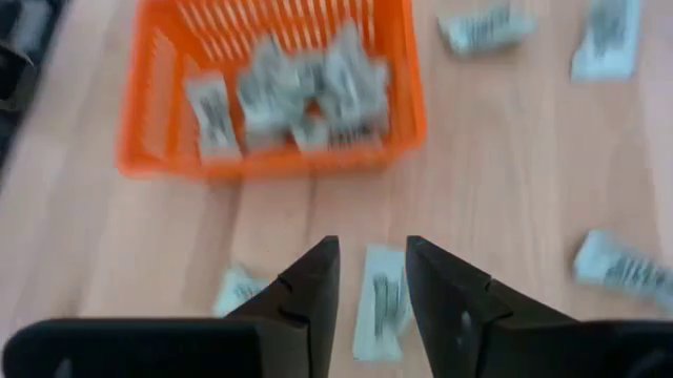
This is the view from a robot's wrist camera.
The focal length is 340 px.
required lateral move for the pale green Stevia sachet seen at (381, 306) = right
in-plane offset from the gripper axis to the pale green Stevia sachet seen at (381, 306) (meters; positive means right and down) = (0.013, 0.067)
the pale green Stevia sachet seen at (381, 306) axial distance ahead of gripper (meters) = 0.056
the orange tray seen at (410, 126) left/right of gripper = right
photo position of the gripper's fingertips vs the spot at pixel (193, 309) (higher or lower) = higher
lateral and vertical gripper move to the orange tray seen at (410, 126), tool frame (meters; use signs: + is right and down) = (0.023, -0.029)
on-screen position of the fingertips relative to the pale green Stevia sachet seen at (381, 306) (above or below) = above
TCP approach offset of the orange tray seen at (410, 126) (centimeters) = 6.3
